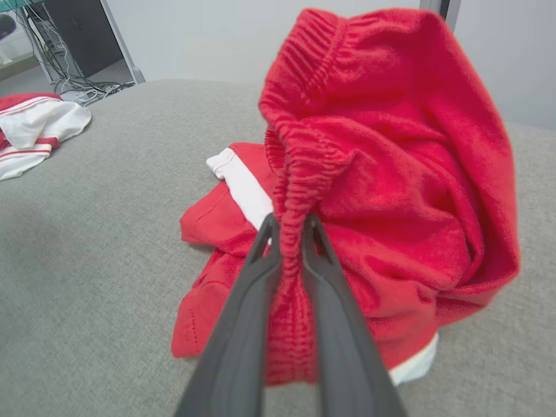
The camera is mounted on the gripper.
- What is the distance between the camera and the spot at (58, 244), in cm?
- 24.2 centimetres from the camera.
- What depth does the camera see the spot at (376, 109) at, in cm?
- Roughly 11.2 centimetres.
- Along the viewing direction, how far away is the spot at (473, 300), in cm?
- Its depth is about 11.9 centimetres.
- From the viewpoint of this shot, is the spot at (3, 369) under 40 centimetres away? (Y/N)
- Y
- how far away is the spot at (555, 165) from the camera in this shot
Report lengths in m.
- Around 0.218 metres.
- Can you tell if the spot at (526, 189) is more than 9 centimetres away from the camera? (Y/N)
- Y
